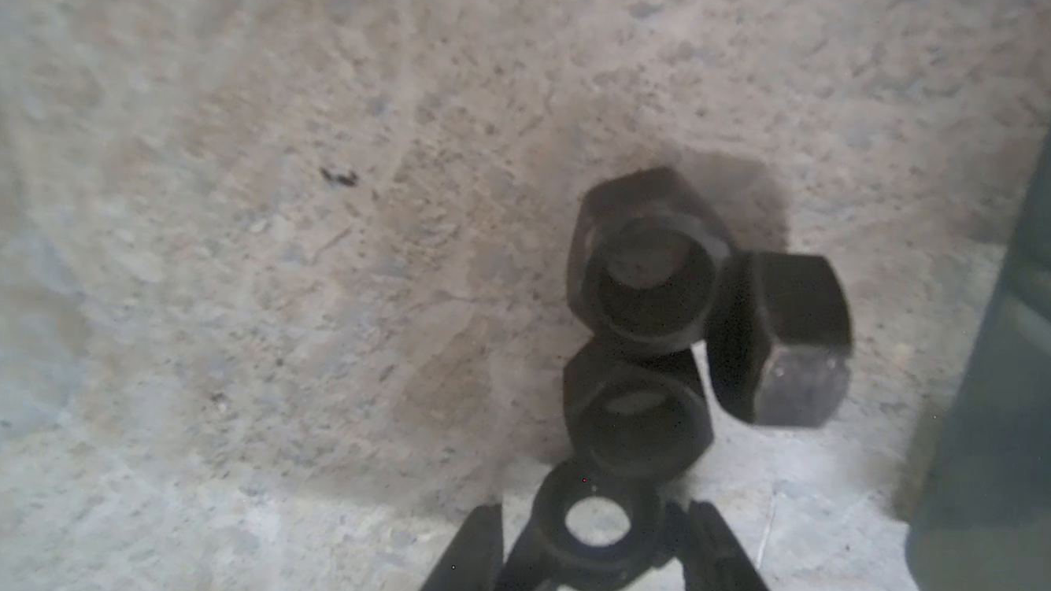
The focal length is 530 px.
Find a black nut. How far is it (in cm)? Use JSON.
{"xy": [780, 347], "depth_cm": 6.2}
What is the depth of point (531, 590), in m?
0.085
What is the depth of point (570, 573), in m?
0.085
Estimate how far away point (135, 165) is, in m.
0.070
